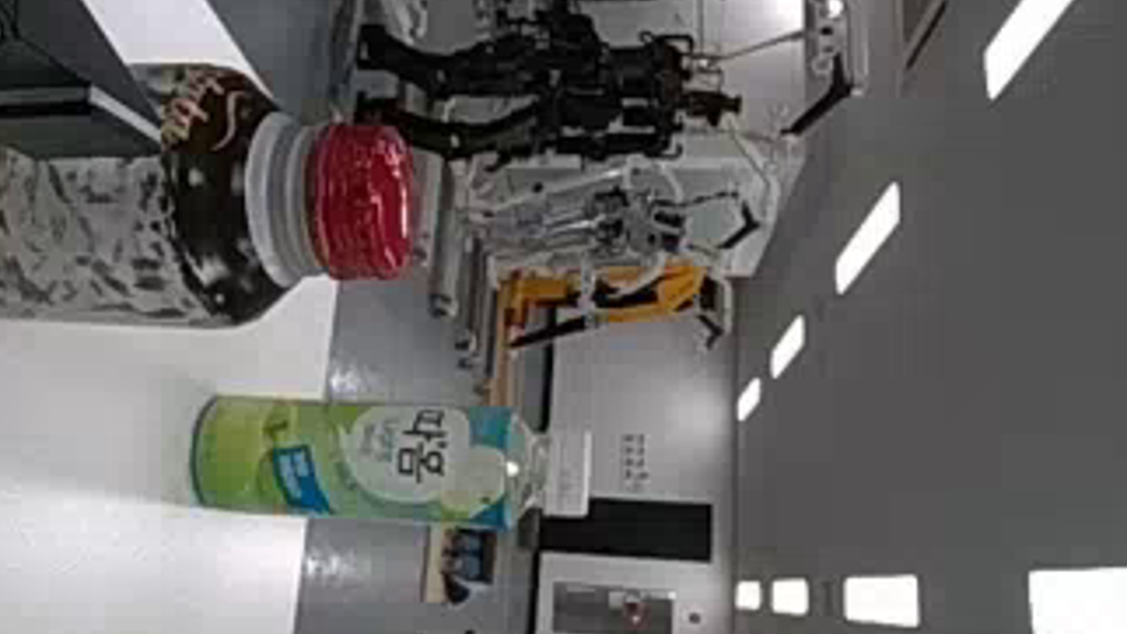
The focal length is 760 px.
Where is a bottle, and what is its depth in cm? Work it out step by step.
Pixel: (421, 464)
Endpoints: (388, 517), (392, 405)
Apparent size = sqrt((392 - 388)**2 + (517 - 405)**2) = 112 px
True size ~ 5.0 cm
Distance = focal length * true size / apparent size = 760 * 5.0 / 112 = 33.9 cm
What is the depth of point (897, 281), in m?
4.765
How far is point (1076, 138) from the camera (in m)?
3.009
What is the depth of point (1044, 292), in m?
3.148
